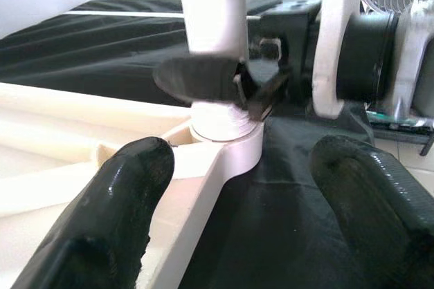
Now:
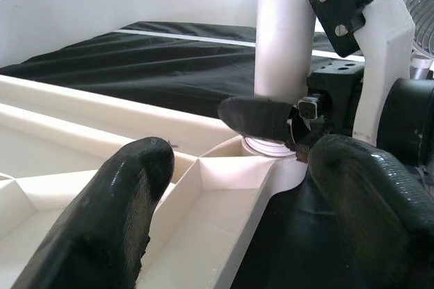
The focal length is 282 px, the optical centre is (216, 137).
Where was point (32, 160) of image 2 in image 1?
out of view
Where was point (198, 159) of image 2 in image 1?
hidden
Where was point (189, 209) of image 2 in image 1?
hidden
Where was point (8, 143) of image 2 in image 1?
out of view
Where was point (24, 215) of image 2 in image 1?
out of view
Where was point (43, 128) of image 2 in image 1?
out of view
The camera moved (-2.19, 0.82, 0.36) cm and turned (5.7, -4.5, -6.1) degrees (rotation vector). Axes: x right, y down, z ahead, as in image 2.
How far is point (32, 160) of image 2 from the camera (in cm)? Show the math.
Same point in image 1: out of view, so can't triangulate
Depth by eye ≈ 25.3 cm
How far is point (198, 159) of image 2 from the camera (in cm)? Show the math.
Same point in image 1: hidden, so can't triangulate
Depth by eye ≈ 20.1 cm
